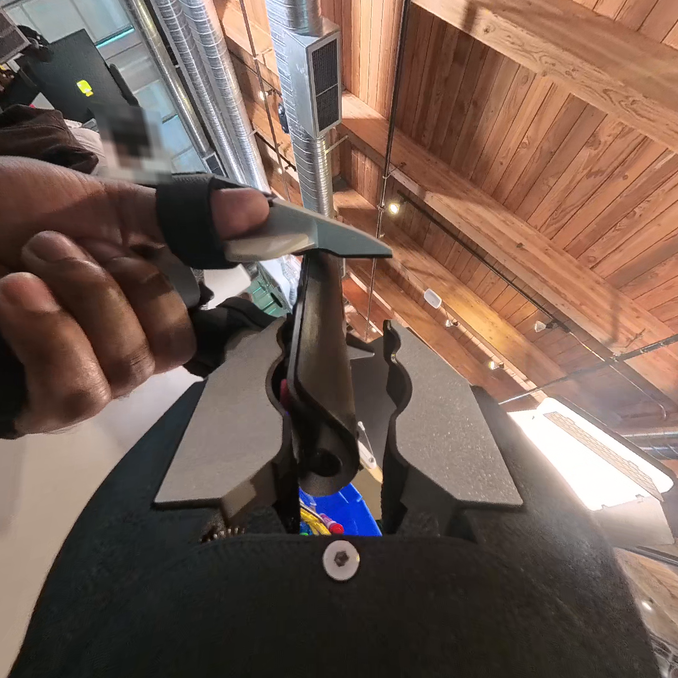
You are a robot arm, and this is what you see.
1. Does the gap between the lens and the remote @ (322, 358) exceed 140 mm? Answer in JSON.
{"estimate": false}
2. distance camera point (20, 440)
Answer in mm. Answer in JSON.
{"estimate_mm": 173}
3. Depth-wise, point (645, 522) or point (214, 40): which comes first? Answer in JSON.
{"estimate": "point (645, 522)"}
